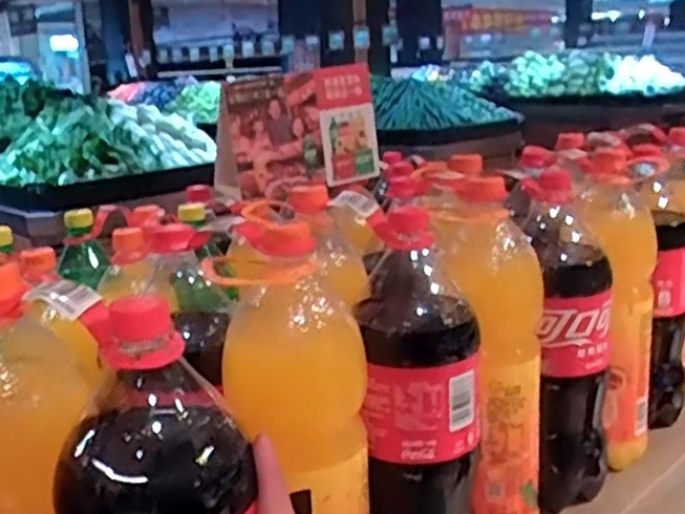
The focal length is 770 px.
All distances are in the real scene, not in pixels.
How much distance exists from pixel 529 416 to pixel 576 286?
140mm

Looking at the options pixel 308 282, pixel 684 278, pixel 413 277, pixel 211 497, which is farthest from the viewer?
pixel 684 278

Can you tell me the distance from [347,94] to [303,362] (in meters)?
0.614

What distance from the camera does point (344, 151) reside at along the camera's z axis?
1022 millimetres

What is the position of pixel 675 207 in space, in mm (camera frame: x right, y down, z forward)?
(398, -60, 934)

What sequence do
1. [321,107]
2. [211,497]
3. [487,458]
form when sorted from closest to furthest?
[211,497] < [487,458] < [321,107]

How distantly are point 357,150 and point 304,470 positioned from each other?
0.608m

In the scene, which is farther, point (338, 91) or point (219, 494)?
point (338, 91)

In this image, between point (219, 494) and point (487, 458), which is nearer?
point (219, 494)

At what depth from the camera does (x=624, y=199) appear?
0.789 m

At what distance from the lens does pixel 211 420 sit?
1.317 ft

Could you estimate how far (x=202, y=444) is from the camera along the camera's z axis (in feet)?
1.306

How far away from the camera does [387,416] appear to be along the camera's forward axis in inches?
22.45

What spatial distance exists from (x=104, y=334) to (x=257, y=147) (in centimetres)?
59.0

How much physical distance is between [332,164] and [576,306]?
1.373 feet

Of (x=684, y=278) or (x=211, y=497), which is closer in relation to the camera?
(x=211, y=497)

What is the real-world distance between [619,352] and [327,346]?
421 mm

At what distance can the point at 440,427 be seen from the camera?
0.571 metres

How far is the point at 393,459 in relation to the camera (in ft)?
1.886

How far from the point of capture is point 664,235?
0.865m

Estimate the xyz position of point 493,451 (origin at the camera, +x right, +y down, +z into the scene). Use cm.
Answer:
(12.8, 16.5, 65.7)

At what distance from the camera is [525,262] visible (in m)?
0.651

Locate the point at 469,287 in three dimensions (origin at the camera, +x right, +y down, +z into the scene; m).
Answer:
(0.106, 0.026, 0.649)
